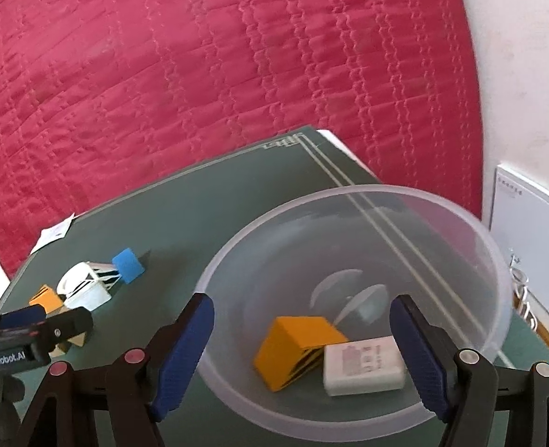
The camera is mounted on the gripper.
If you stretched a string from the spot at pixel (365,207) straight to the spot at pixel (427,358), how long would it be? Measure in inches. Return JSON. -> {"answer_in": 8.4}
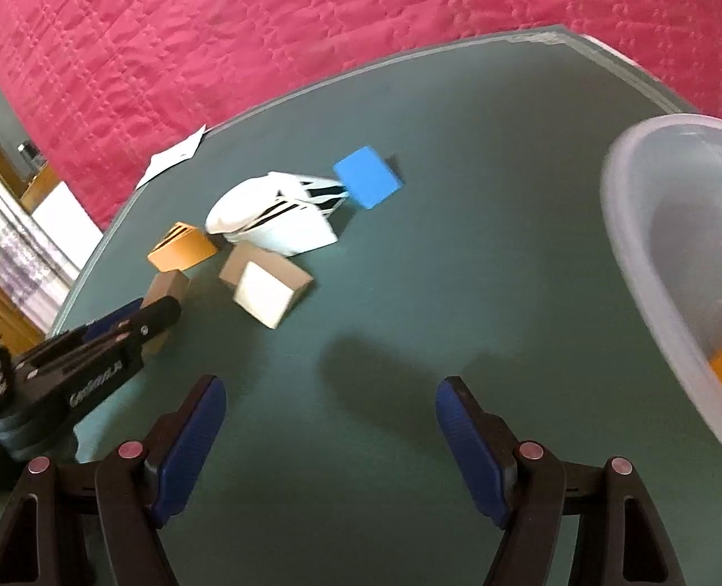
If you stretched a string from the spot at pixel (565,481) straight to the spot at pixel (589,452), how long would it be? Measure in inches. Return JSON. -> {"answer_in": 2.2}
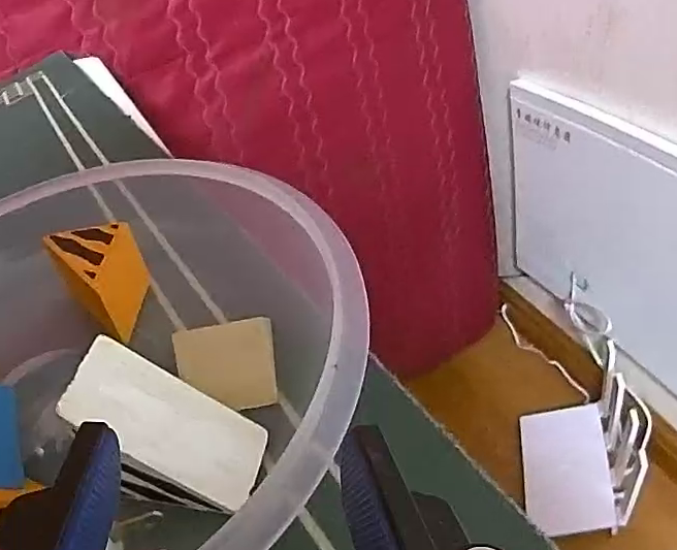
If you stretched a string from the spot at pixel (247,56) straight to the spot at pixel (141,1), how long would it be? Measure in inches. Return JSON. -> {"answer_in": 5.4}
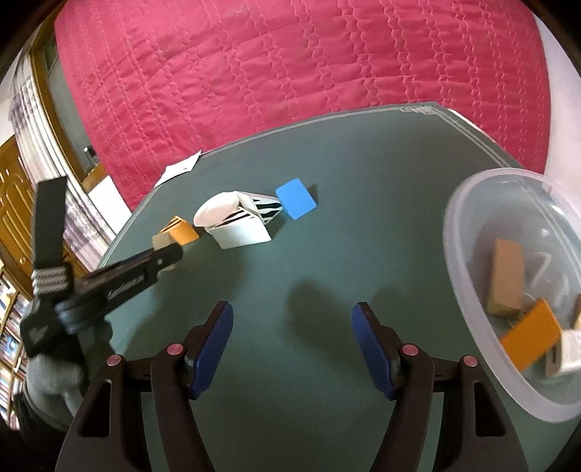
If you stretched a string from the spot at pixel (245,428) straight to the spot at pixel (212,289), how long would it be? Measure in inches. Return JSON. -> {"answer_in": 5.1}
